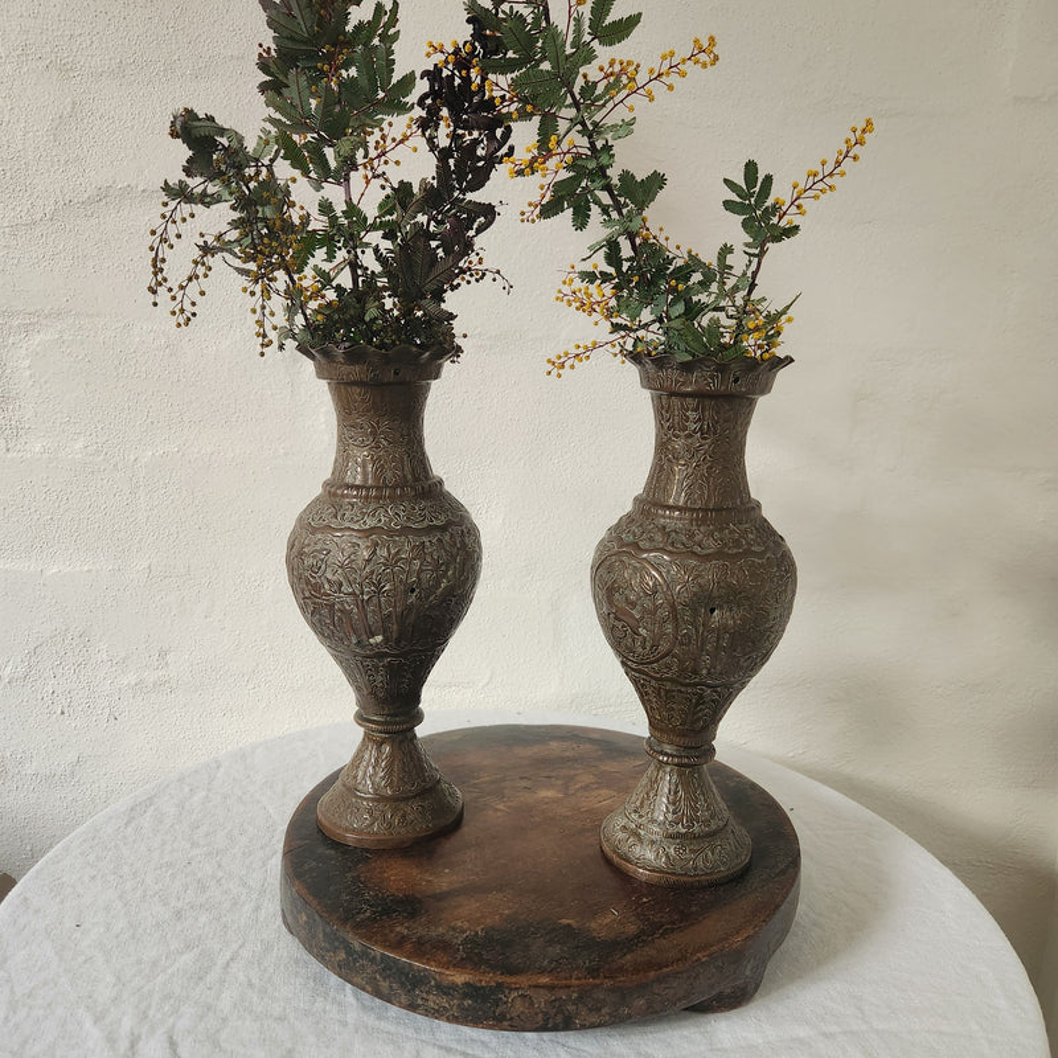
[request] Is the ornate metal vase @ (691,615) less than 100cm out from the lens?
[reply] yes
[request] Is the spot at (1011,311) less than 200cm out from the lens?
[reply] yes
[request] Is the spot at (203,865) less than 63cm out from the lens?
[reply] no
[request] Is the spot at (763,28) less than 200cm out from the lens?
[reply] yes
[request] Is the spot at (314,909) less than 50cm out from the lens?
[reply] no
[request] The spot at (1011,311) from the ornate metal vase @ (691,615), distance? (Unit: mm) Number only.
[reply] 383
